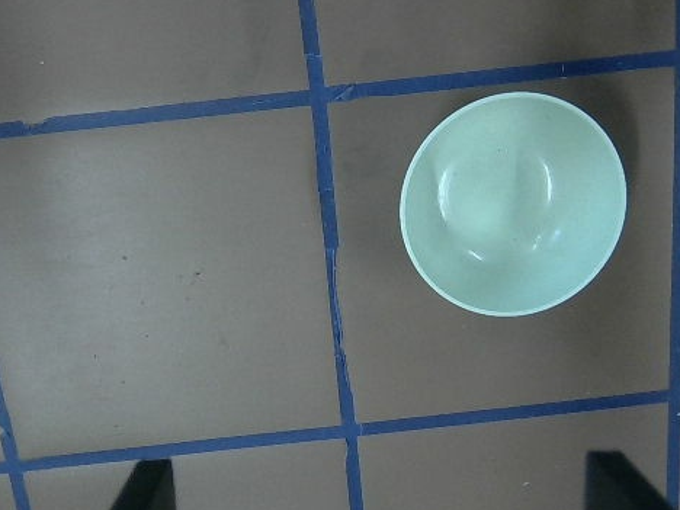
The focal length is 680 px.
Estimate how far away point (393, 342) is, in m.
0.47
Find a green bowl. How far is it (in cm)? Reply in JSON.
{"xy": [515, 186], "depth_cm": 44.8}
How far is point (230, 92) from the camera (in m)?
0.43
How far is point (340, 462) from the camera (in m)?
0.49
